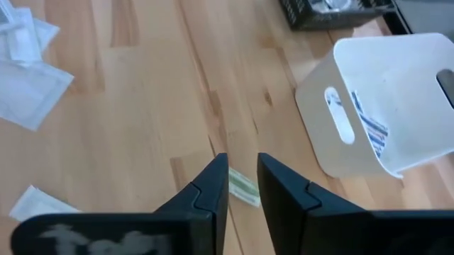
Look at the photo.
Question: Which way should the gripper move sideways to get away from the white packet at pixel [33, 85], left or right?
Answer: right

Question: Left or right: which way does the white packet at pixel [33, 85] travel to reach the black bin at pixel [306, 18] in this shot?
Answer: right

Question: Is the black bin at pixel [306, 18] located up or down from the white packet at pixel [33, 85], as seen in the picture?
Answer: up

